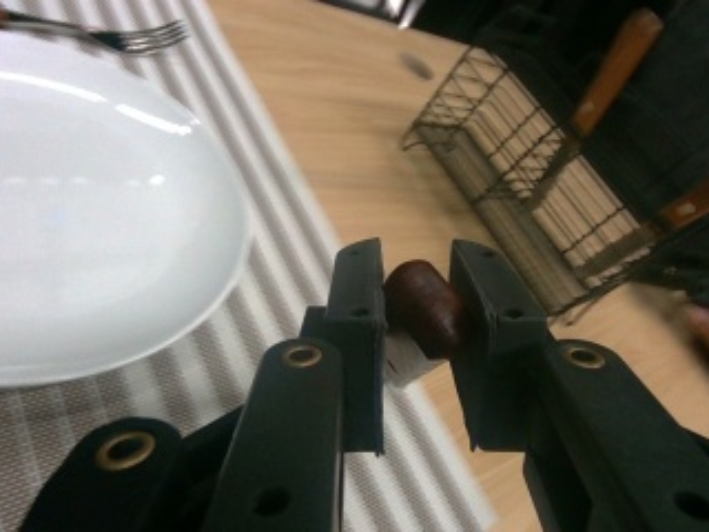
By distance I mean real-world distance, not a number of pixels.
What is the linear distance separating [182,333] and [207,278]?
0.125 ft

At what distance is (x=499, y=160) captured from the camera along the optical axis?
0.524 m

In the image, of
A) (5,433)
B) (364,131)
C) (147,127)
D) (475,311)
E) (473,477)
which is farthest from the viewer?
(364,131)

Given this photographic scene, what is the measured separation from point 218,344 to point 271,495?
0.650 ft

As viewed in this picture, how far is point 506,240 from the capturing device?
430 mm

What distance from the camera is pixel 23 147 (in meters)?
0.244

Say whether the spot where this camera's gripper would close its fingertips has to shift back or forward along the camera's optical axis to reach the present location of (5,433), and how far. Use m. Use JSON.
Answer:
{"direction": "forward", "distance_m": 0.065}

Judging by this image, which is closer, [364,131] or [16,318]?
[16,318]

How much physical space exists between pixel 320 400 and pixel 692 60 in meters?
1.508

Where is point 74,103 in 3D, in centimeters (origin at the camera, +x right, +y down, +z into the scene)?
(-15.7, -9.1, 27.1)

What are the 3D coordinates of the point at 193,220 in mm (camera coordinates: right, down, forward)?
(-89, -25, 268)

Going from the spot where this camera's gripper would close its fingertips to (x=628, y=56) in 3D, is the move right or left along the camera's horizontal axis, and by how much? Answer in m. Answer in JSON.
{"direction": "right", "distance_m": 0.131}

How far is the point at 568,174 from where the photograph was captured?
0.613 m

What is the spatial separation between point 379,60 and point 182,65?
0.247 meters

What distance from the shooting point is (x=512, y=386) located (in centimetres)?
7.8

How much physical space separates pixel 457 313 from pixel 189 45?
1.188 ft

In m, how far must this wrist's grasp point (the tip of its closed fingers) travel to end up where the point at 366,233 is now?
0.233

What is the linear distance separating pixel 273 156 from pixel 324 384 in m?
0.297

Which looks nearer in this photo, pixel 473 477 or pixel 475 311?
pixel 475 311

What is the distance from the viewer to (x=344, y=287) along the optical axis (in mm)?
87

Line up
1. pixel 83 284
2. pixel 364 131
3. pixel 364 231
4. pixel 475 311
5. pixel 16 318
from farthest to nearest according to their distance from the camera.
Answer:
pixel 364 131 > pixel 364 231 > pixel 83 284 > pixel 16 318 > pixel 475 311

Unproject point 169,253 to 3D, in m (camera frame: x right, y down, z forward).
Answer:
(-0.095, -0.006, 0.250)

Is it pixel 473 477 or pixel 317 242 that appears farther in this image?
pixel 317 242

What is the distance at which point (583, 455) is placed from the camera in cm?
5.6

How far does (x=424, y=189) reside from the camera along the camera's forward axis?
1.366ft

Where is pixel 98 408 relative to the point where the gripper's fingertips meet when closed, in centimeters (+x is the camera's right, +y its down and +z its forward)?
(-11.7, 5.1, 8.4)

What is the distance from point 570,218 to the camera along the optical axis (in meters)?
0.536
